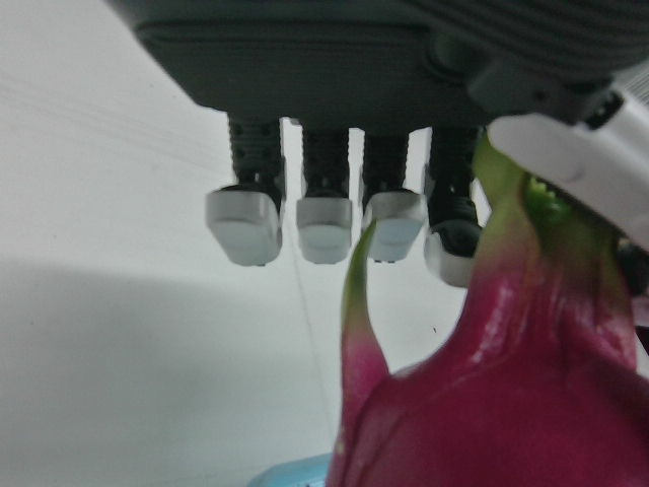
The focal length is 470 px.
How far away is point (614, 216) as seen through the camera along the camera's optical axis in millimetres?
83

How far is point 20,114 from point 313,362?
11.56 inches

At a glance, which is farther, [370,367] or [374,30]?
[370,367]

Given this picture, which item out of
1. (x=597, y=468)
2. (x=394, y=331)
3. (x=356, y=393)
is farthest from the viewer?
(x=394, y=331)

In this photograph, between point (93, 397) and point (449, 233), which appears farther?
point (93, 397)

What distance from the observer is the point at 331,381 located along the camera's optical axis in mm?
406

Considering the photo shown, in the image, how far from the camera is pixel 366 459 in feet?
0.320

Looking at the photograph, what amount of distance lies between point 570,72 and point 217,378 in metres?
0.314

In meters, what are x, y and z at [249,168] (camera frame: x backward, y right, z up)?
(-0.136, -0.022, 0.021)

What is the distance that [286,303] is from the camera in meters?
0.417

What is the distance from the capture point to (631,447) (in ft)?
0.244

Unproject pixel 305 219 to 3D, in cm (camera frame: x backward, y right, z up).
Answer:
(-14.6, -0.6, 0.7)

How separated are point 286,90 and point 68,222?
0.932 feet

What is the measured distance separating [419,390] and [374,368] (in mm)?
14

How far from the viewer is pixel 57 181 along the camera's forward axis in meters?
0.327

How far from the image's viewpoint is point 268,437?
337 mm

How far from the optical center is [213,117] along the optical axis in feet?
1.584

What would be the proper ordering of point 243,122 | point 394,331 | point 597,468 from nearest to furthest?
point 597,468
point 243,122
point 394,331

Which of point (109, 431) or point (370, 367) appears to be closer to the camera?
point (370, 367)

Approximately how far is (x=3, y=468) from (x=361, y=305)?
223 mm

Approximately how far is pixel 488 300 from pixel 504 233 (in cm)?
1.5

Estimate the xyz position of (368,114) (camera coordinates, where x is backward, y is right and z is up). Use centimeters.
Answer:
(-9.5, 0.9, 2.6)

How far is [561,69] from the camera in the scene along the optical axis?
6.5cm
